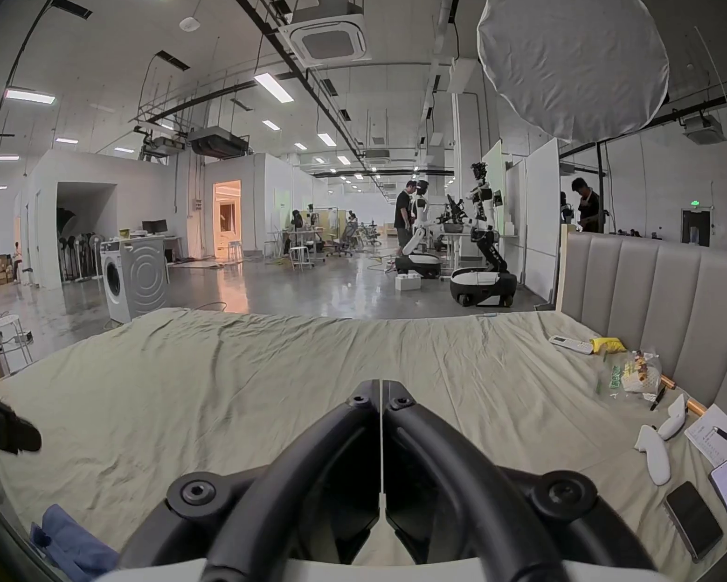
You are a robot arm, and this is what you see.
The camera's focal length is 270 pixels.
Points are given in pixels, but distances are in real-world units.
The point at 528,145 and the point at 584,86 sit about 6.44 m from each other.
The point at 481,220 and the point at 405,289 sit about 1.38 m from each other.
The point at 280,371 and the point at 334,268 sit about 4.67 m from each other.
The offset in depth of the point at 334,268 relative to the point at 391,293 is 1.86 m.
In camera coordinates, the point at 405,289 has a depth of 3.43 m.
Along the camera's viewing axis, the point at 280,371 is 0.66 m out.
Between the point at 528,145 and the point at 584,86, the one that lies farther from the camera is the point at 528,145.
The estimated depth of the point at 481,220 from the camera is 2.42 m.
